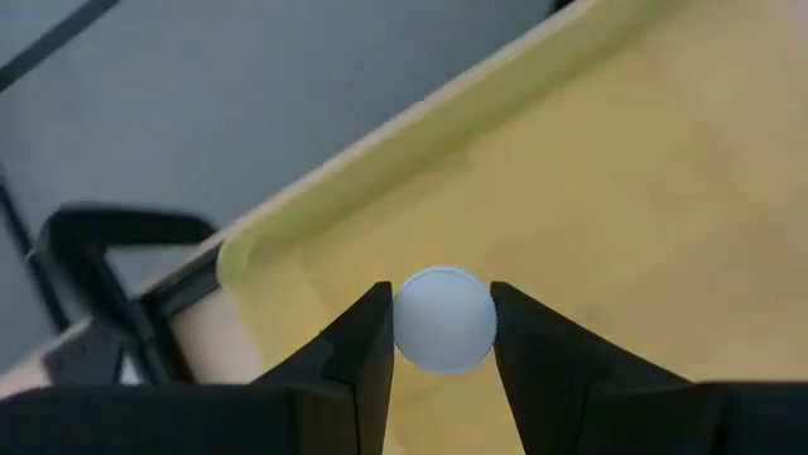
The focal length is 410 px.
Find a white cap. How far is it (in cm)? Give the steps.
Pixel: (445, 311)
Edge pixels: (445, 267), (445, 373)
Apparent size = 373 - 267 = 106 px
Physical size ≈ 2.5 cm
Distance = focal length × physical size / apparent size = 410 × 2.5 / 106 = 9.7 cm
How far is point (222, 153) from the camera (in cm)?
117.6
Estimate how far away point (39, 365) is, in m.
0.262
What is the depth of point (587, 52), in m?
0.195
